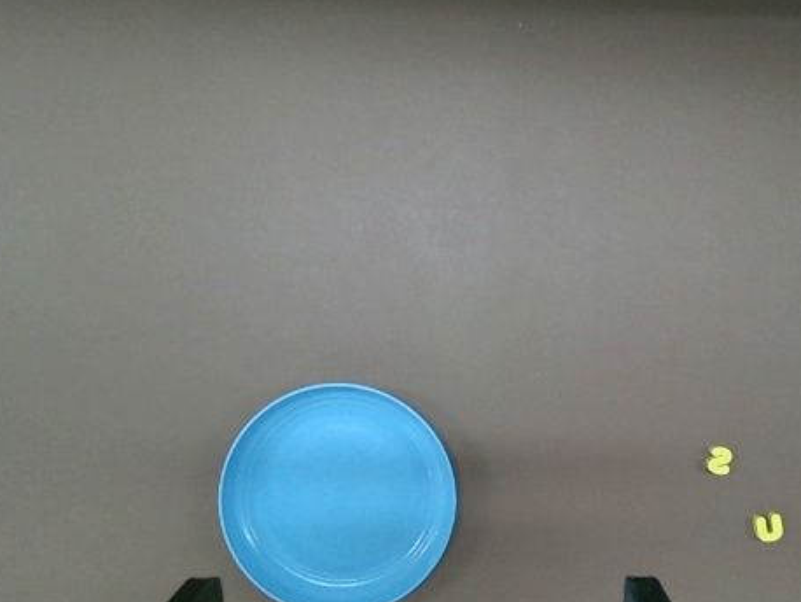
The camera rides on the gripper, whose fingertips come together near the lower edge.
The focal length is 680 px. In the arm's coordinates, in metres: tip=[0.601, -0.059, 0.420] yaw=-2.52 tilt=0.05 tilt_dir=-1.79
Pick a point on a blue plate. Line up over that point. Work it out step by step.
Blue plate: pixel (336, 489)
Spot straight below the gripper: (439, 380)
Error right in the image ~ -0.092 m
Error up in the image ~ -0.092 m
Image right, in the arm's axes = (cos(yaw), sin(yaw)) = (cos(-2.52), sin(-2.52)) = (-0.813, -0.582)
Image up, in the arm's axes = (-sin(yaw), cos(yaw)) = (0.582, -0.813)
Move = error right * image right + error up * image up = -0.092 * (-0.813, -0.582) + (-0.092) * (0.582, -0.813) = (0.021, 0.128) m
New position = tip + move = (0.601, -0.059) + (0.021, 0.128) = (0.622, 0.069) m
Length of the move = sqrt(0.021**2 + 0.128**2) = 0.130 m
Lined up to begin with (within 0.02 m)? 0.130 >= 0.02, so no
